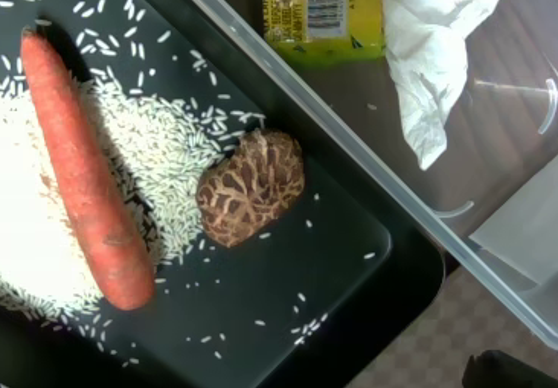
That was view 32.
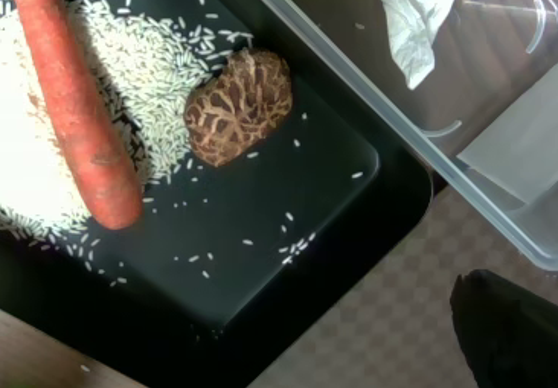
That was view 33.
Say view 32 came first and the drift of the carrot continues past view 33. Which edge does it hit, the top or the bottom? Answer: the top
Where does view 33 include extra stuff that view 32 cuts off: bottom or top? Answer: bottom
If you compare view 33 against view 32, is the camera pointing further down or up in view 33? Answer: down
